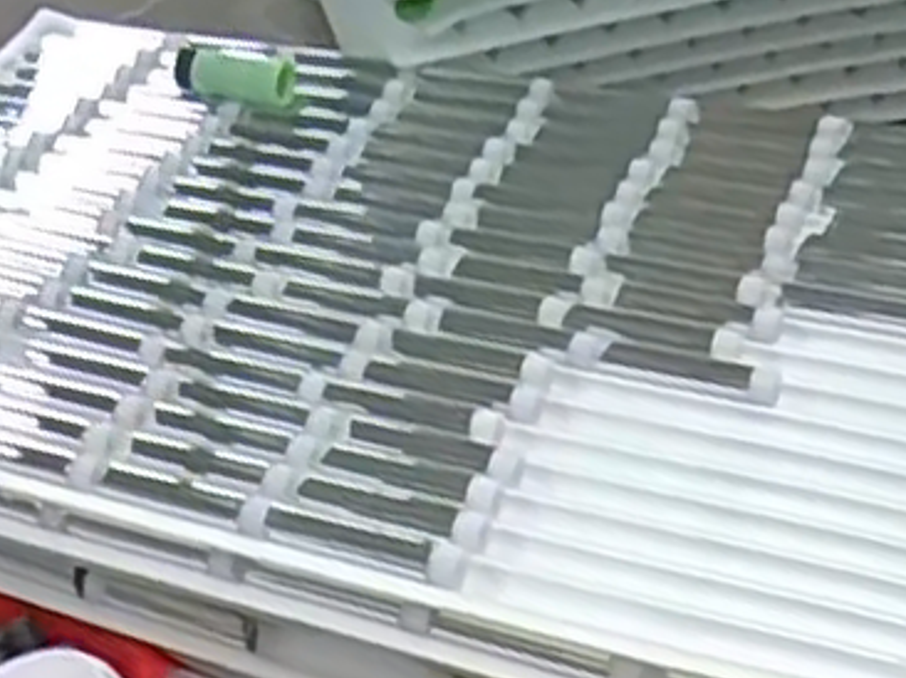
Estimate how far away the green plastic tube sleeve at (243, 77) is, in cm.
70.2
